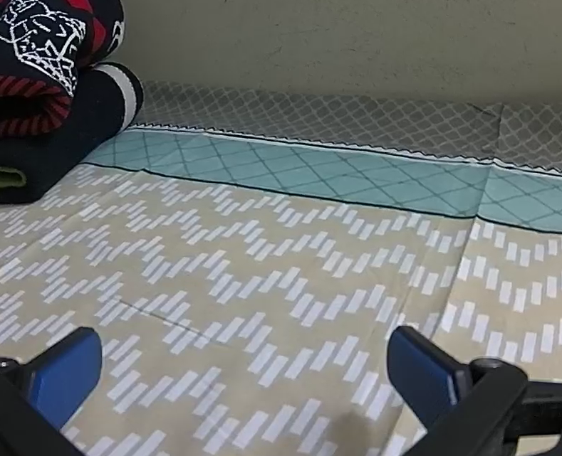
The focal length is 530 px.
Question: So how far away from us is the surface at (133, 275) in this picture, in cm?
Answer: roughly 21.1 centimetres

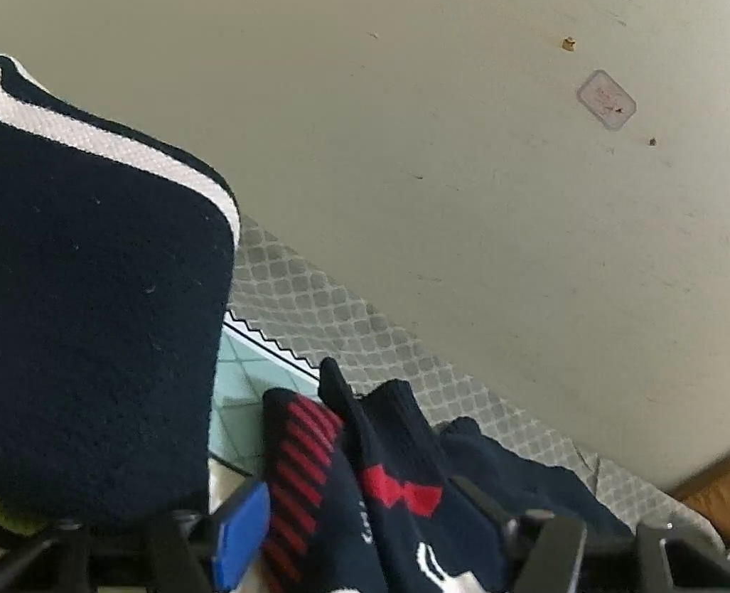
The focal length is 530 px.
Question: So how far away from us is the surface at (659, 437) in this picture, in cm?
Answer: roughly 37.2 centimetres

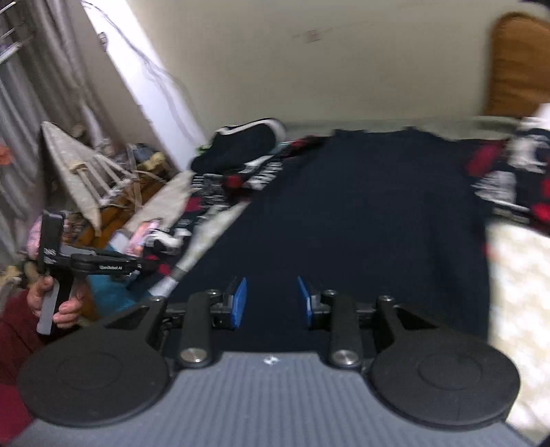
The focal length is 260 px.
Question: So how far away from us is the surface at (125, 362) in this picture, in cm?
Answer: roughly 5.2 centimetres

